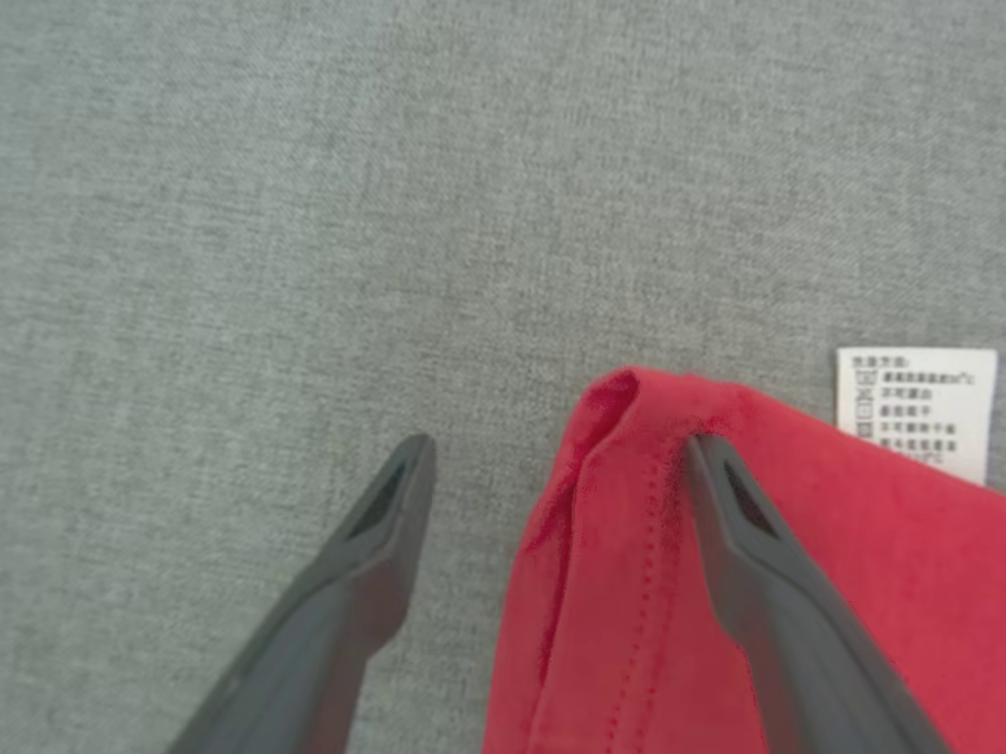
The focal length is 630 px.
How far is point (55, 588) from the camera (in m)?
0.101
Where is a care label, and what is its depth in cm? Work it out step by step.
Pixel: (915, 412)
Edge pixels: (835, 403), (991, 417)
Size in the image = sqrt((991 - 835)^2 + (417 - 403)^2) = 157 px
Actual size: about 2.6 cm
Distance from the camera = focal length * actual size / size in the image = 630 * 2.6 / 157 = 10.4 cm
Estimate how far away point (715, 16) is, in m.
0.117
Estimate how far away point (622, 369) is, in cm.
10.1
